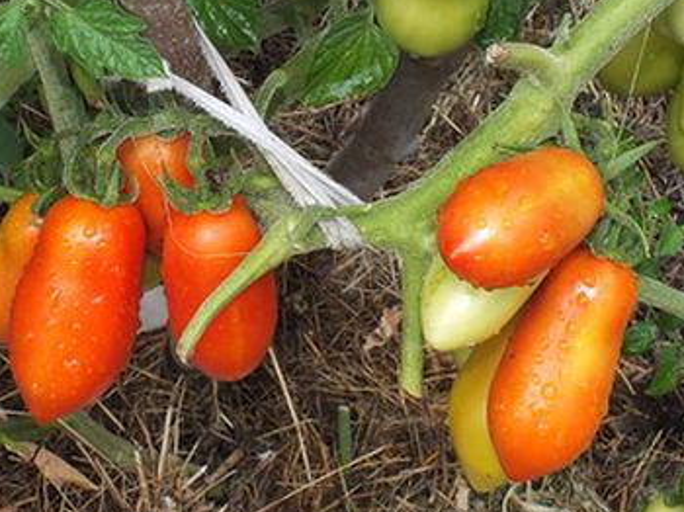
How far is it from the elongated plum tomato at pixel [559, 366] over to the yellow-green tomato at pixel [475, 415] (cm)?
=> I'd say 6.8 cm.
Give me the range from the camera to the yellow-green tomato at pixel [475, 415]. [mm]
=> 996 mm.
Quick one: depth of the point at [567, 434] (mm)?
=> That's 939 mm.
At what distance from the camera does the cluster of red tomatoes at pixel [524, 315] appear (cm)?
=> About 96.2 cm.
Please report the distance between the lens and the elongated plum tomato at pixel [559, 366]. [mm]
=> Approximately 936 mm.
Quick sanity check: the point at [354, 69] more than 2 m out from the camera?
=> No
